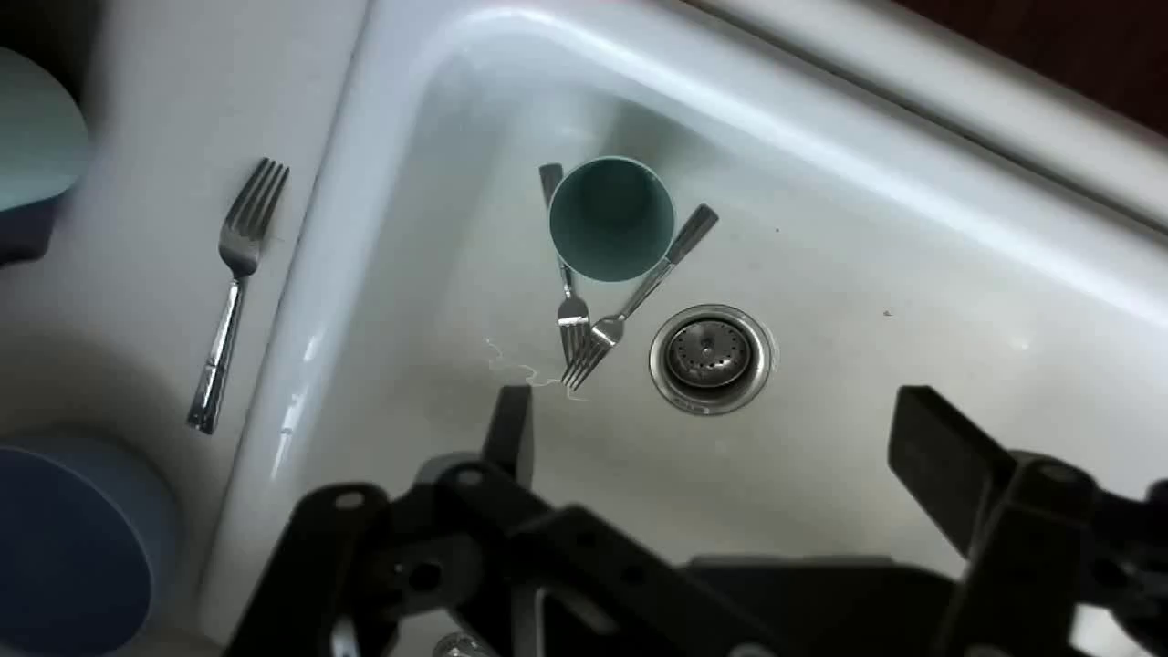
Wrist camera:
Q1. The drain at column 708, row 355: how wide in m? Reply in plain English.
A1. The drain at column 708, row 355 measures 0.12 meters across.

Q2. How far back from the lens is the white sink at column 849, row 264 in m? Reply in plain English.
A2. Seen from the camera, the white sink at column 849, row 264 lies at a depth of 0.59 meters.

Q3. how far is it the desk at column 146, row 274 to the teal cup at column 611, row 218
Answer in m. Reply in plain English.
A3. The actual distance between the desk at column 146, row 274 and the teal cup at column 611, row 218 is close to 0.34 meters.

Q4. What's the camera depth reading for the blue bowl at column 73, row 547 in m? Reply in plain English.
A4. The blue bowl at column 73, row 547 has a depth from the camera of 0.51 meters.

